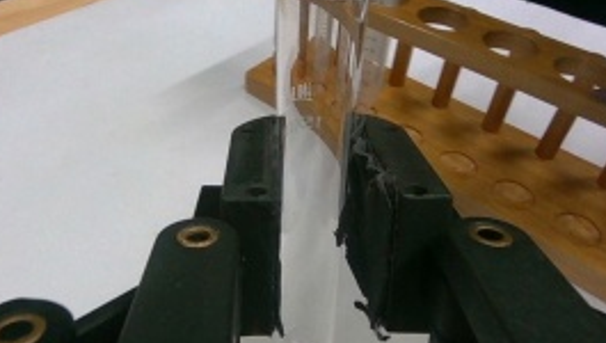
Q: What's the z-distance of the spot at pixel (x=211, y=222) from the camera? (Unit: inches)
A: The spot at pixel (x=211, y=222) sits about 2.9in away.
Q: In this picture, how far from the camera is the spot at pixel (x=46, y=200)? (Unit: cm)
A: About 23.9cm from the camera.
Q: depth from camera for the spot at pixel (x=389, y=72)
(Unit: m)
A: 0.298m.
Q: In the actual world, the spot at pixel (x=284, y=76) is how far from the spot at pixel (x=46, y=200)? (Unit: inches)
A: Estimated: 8.2in.
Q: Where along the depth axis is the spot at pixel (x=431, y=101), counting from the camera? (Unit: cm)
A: 29.4cm from the camera.
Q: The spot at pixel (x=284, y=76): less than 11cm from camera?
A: Yes
